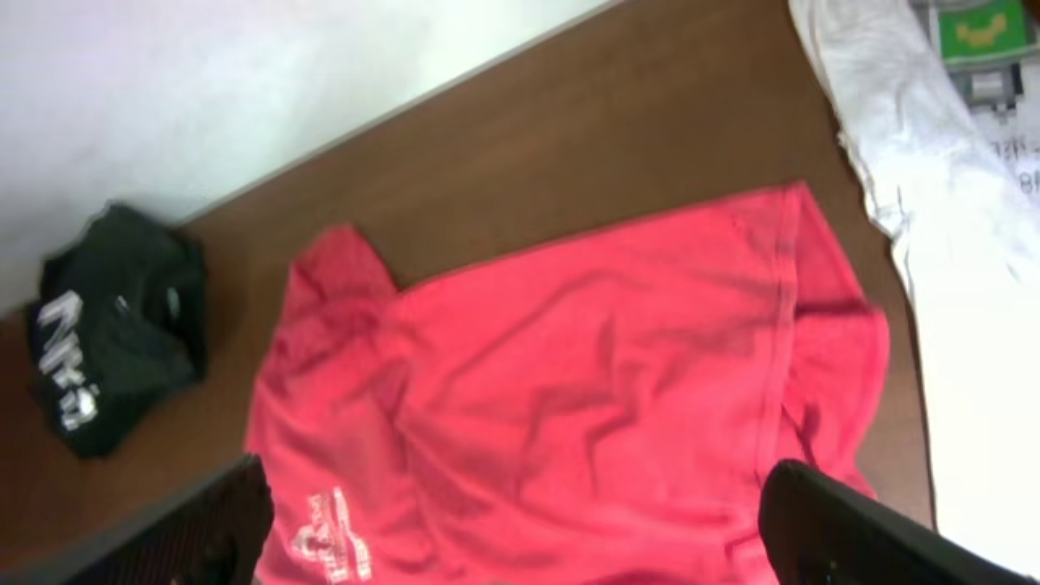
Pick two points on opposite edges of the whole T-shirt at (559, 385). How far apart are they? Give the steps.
Real size ≈ 66.6 cm
Opposite edges: (255, 387), (881, 383)
Size in pixels = √((881 − 255)² + (387 − 383)²) = 626 px
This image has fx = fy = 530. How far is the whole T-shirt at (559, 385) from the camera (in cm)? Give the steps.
Depth = focal length × real size ÷ size in pixels = 530 × 66.6 ÷ 626 = 56.4 cm
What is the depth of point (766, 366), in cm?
46.8
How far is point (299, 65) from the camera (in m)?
0.608
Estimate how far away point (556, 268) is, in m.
0.565
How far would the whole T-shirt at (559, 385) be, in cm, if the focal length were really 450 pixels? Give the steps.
Depth = focal length × real size ÷ size in pixels = 450 × 66.6 ÷ 626 = 47.9 cm
